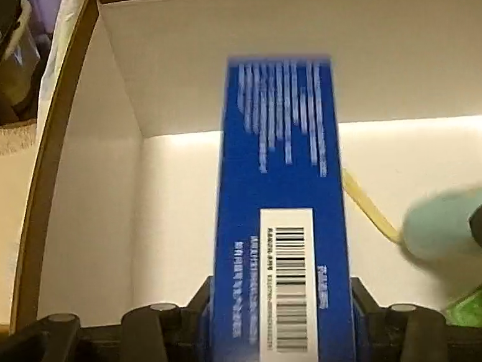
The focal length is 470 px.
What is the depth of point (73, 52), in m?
0.178
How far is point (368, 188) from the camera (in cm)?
28.3
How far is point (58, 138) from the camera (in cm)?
15.9
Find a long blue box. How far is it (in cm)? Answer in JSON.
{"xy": [282, 300], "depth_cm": 11.5}
